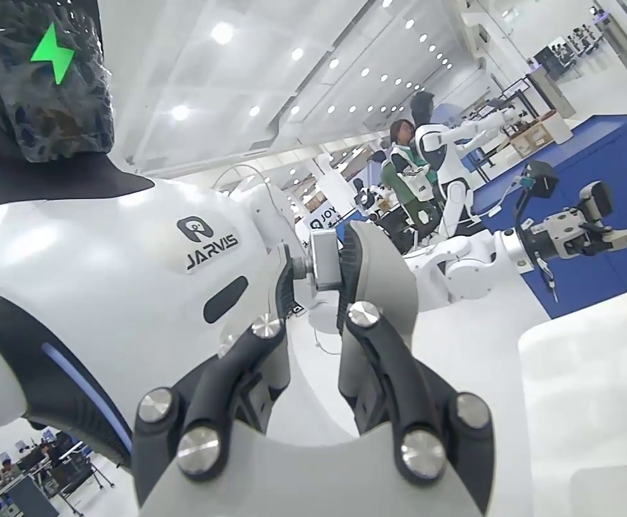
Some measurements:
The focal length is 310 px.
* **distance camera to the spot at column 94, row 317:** 23 cm.
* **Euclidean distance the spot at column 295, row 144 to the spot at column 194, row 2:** 378 cm.
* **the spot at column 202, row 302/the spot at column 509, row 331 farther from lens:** The spot at column 509, row 331.
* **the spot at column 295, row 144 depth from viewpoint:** 677 cm.
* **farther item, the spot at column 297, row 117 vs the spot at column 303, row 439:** The spot at column 297, row 117.
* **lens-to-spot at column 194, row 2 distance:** 312 cm.
